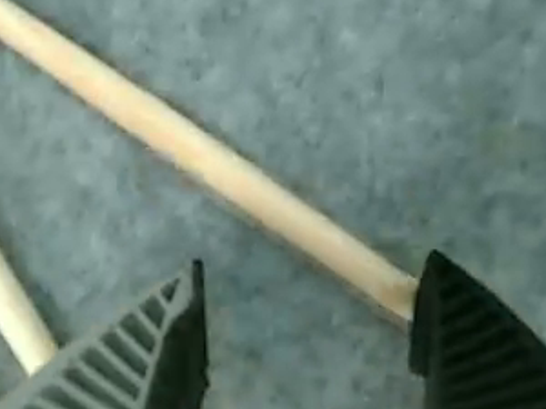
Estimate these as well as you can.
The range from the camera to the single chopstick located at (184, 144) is 12.8 cm.
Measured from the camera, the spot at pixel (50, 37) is 12.1 cm away.
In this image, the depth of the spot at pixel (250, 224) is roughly 13.6 cm.
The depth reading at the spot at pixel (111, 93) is 12.4 cm.
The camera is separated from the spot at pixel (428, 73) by 12.7 cm.
